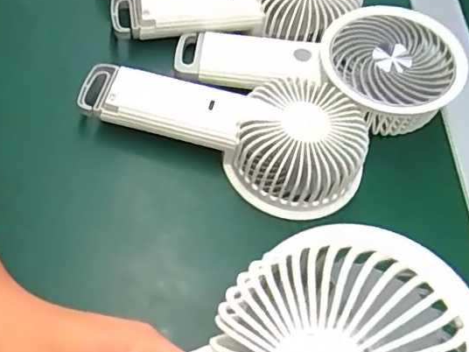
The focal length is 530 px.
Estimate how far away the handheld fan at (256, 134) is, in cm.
33.9
